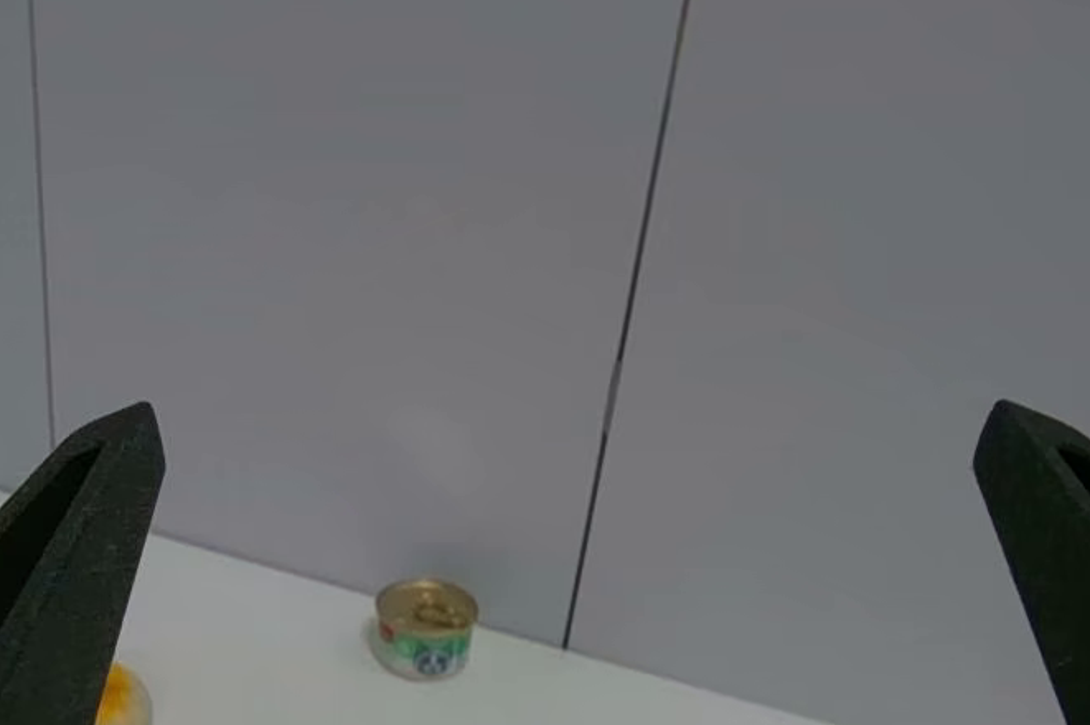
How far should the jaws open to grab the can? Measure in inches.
Just about 2.3 in.

